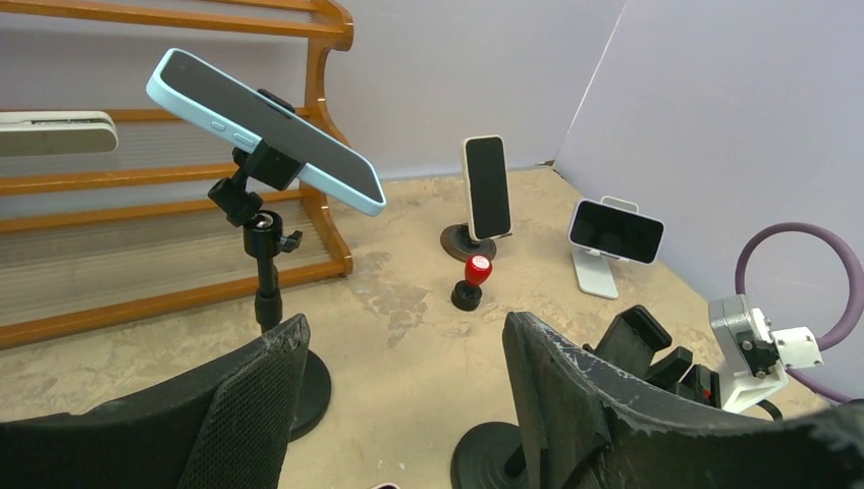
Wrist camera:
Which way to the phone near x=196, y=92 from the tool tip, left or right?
left
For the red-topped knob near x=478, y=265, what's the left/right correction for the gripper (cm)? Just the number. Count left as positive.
-5.9
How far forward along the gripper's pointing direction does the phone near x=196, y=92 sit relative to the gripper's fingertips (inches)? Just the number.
5.4
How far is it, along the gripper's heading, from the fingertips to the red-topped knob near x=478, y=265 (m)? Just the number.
0.284
